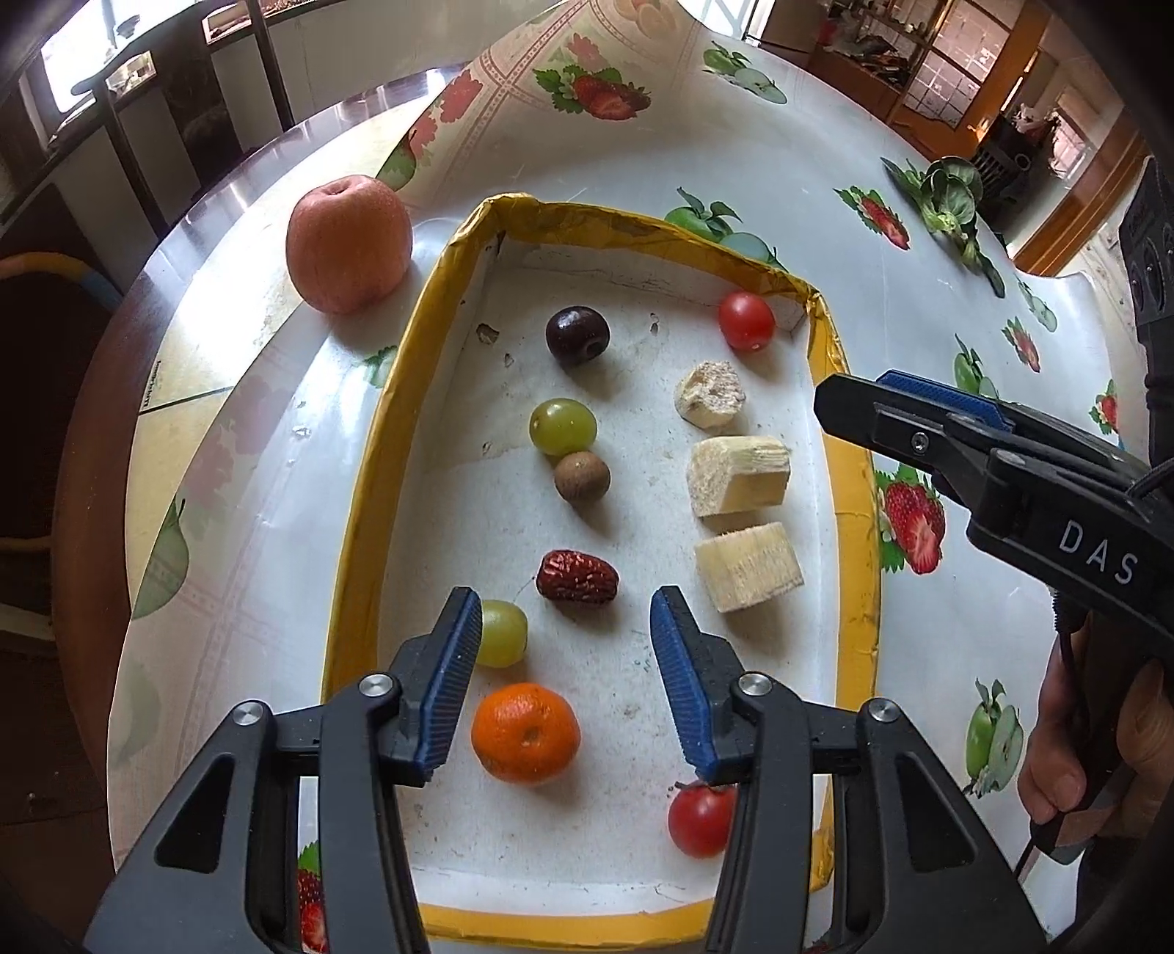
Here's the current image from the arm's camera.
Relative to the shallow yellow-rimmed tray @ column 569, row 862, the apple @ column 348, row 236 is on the left in the image.
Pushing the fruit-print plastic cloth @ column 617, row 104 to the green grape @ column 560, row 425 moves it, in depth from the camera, closer
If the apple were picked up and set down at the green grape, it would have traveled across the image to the right.
